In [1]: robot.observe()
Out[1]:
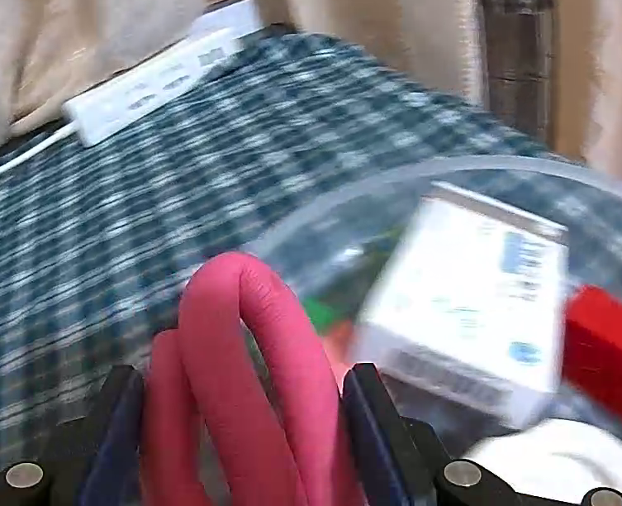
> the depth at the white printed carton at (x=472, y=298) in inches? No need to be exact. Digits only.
6
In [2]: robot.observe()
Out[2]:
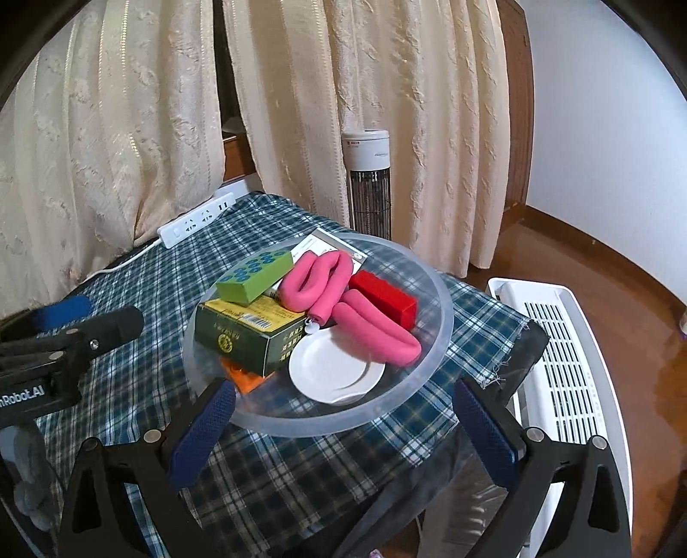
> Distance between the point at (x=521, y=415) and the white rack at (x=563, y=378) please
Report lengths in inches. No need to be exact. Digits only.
4
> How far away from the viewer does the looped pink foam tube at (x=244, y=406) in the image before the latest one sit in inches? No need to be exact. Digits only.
4
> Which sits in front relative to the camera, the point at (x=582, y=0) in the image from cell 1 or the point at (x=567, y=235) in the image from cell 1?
point at (x=567, y=235) in the image from cell 1
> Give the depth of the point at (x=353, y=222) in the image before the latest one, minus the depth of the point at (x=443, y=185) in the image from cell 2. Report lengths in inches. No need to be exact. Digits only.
-28
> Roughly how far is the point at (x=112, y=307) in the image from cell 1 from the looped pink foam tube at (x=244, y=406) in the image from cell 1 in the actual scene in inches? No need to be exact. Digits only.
7
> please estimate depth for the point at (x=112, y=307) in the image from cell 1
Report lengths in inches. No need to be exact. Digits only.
10
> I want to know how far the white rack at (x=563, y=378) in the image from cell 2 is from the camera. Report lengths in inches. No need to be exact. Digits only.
11
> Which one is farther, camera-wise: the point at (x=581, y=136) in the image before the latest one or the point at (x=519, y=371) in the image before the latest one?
point at (x=581, y=136) in the image before the latest one
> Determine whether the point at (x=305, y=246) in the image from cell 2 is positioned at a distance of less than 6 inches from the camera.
No
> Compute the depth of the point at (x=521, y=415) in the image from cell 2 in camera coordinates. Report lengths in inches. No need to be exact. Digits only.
10
